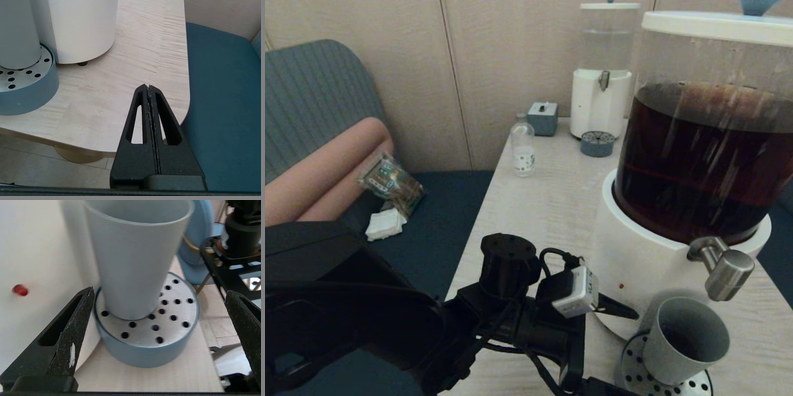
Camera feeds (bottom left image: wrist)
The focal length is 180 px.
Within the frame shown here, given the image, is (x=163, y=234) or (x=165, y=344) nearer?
(x=163, y=234)

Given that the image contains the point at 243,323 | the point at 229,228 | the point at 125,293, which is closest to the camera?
the point at 243,323

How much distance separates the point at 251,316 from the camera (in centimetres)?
9.2

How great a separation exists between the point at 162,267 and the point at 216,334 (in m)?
1.185

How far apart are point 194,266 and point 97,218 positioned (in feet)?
2.828

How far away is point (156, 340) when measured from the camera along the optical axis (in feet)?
0.608

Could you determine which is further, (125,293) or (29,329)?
(125,293)

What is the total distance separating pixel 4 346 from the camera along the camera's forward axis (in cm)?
11.7

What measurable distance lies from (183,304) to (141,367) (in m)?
0.092

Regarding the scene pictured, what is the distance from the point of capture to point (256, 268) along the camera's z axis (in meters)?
0.378

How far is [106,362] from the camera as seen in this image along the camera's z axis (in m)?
0.212

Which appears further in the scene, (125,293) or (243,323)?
(125,293)

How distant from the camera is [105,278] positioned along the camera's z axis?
15.8 cm

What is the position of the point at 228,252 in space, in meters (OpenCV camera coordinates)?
(0.234, -0.108, 0.402)

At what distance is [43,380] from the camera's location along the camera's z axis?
0.066m

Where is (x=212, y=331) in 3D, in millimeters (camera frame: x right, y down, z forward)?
(561, 231, 1159)

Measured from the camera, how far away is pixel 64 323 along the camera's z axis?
0.335 ft

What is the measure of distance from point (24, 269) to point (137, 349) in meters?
0.123

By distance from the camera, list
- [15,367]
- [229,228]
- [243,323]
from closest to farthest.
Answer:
1. [15,367]
2. [243,323]
3. [229,228]

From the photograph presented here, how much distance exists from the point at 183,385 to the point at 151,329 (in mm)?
72

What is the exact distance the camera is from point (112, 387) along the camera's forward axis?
0.631 feet

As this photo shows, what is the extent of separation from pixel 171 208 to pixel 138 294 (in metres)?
0.081

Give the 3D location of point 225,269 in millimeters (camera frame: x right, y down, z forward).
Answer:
(219, -66, 390)
